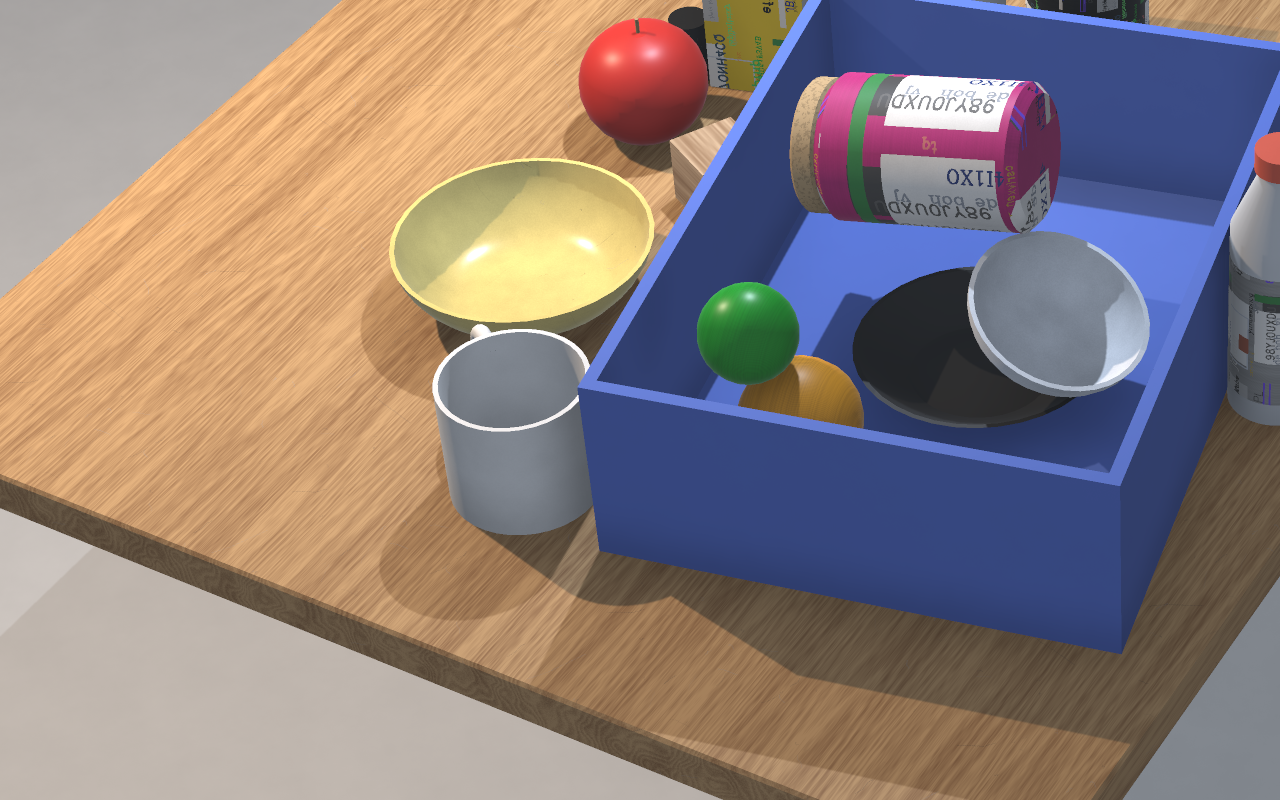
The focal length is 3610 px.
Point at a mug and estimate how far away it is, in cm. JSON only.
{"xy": [514, 461], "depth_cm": 199.7}
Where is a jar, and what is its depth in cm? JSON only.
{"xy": [926, 151], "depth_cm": 202.9}
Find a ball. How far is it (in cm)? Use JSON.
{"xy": [748, 333], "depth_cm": 196.2}
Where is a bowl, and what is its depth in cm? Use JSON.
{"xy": [523, 245], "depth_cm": 222.8}
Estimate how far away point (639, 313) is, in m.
1.988
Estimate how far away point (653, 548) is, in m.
1.999
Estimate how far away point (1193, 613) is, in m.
1.936
